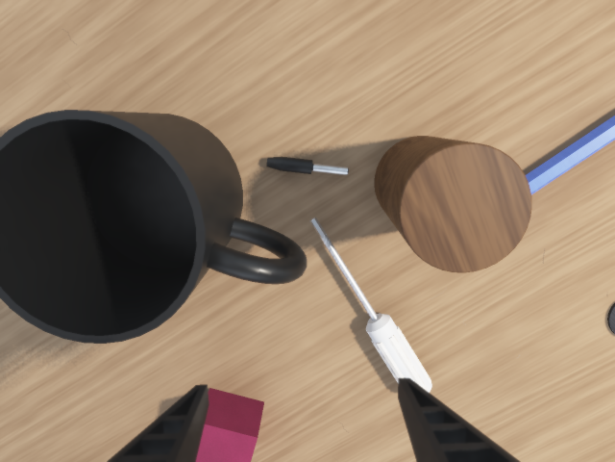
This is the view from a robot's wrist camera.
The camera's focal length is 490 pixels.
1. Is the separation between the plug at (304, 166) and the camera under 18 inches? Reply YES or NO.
YES.
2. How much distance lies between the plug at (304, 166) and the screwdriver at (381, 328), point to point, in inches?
4 inches.
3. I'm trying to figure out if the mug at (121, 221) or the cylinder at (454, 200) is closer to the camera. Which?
The cylinder.
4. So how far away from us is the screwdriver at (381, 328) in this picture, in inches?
10 inches.
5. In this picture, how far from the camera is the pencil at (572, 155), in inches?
9 inches.
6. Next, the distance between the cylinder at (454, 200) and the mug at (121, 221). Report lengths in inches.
7 inches.
